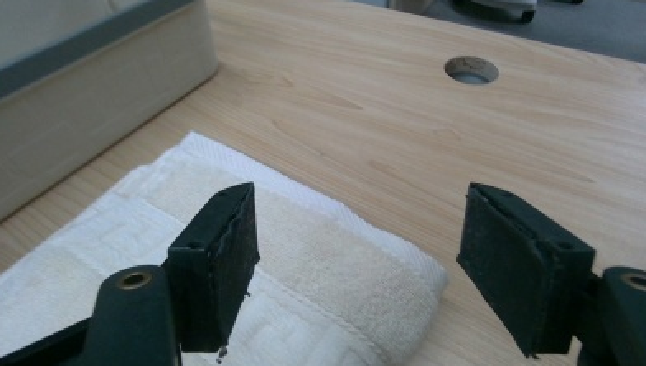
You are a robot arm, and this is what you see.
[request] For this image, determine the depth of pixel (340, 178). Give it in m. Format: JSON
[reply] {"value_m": 0.251}
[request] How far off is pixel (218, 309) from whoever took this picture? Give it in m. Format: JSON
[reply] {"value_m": 0.068}
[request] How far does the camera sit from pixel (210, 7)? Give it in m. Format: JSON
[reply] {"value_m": 0.457}
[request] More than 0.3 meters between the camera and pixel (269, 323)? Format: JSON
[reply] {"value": false}
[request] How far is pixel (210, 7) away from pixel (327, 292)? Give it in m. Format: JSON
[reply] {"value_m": 0.431}
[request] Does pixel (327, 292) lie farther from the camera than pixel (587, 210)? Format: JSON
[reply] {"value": false}
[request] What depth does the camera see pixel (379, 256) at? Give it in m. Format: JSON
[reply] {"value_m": 0.163}
